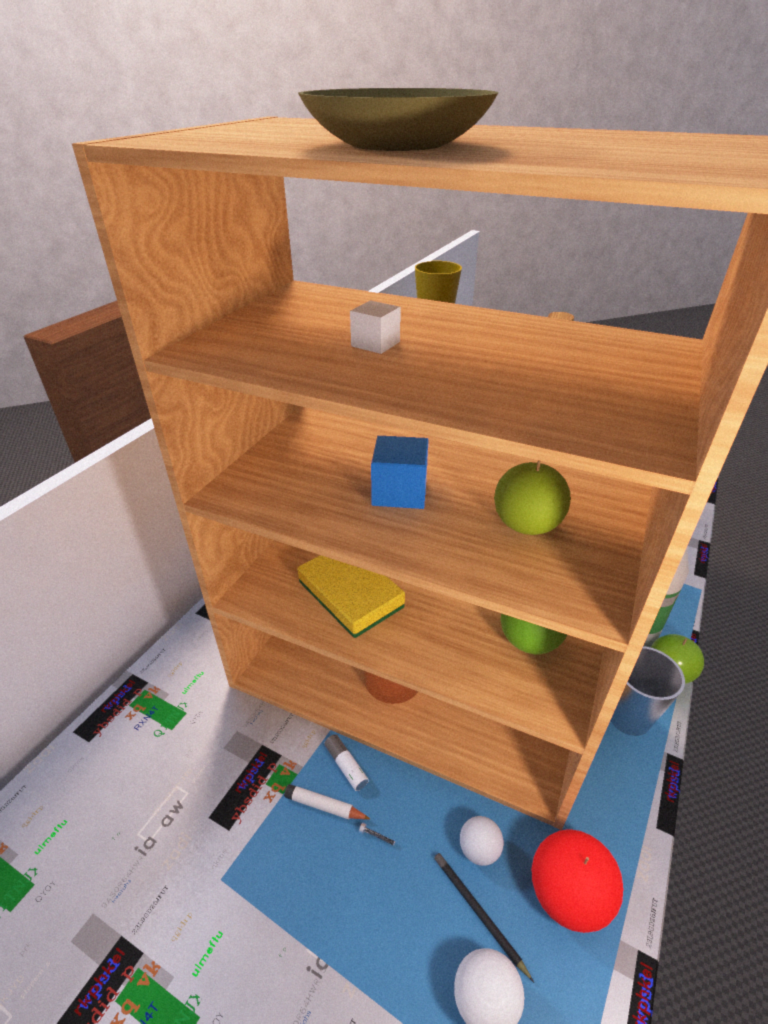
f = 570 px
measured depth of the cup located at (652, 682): 68 cm.
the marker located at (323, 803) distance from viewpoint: 61 cm.
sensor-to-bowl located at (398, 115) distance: 30 cm.
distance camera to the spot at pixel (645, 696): 62 cm.
